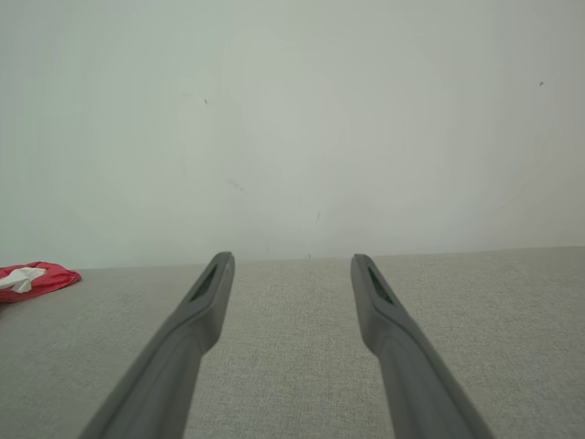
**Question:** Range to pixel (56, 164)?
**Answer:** 65.7 centimetres

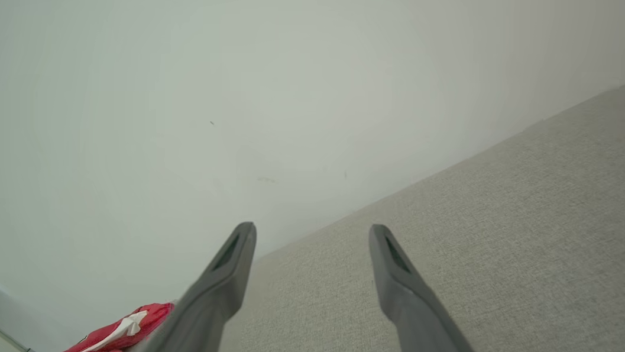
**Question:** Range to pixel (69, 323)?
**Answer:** 93.9 centimetres

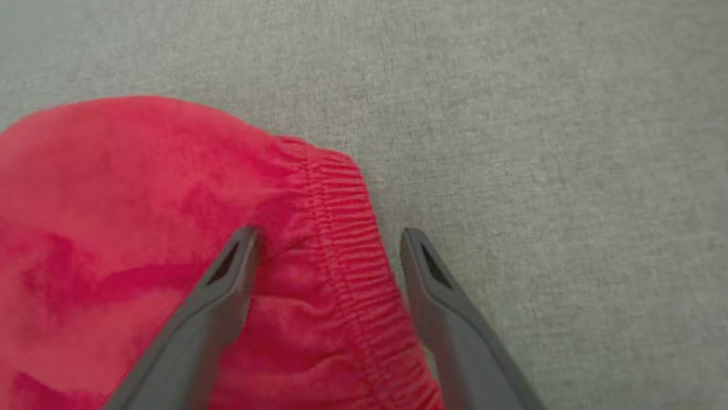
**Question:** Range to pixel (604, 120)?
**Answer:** 12.5 centimetres

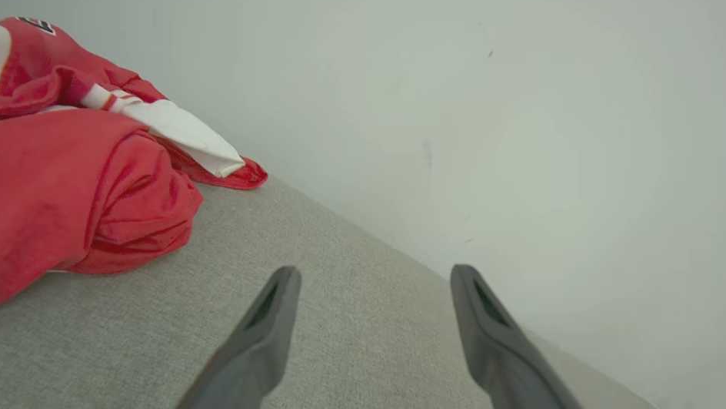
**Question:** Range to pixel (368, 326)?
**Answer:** 28.5 centimetres

